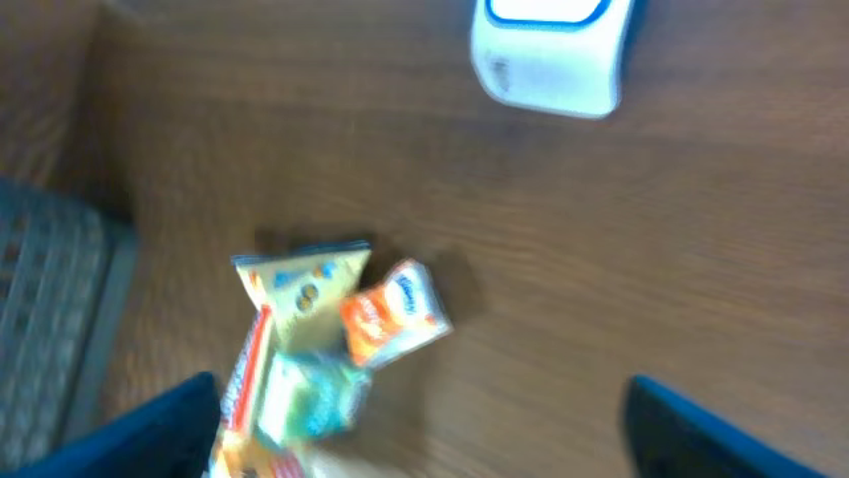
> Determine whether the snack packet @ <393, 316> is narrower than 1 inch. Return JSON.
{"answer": false}
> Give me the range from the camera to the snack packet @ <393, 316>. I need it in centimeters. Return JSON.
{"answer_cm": 29.4}
